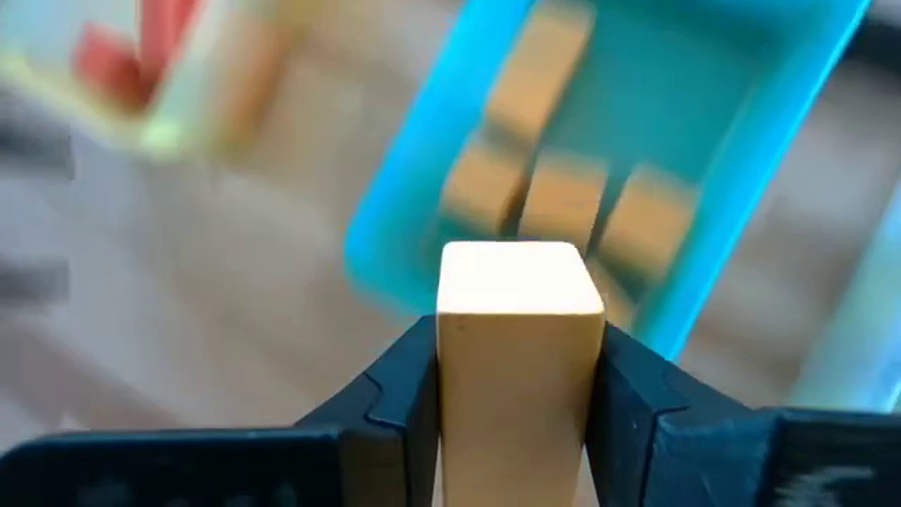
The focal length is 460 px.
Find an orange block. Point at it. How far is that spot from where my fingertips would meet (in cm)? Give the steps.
Where the fingertips would meet: pixel (504, 333), depth ≈ 10.9 cm
Orange block: pixel (514, 354), depth ≈ 8.1 cm
Forward = object depth - fingertip depth = 8.1 - 10.9 = -2.8 cm
Right of the fingertips ≈ -0.1 cm
Down from the fingertips ≈ -0.1 cm
Straight-line distance = √(forward² + right² + down²) = √((-2.8)² + (-0.1)² + (-0.1)²) = 2.8 cm
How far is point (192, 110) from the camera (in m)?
0.23
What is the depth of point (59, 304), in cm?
29.2
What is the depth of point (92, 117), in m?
0.22
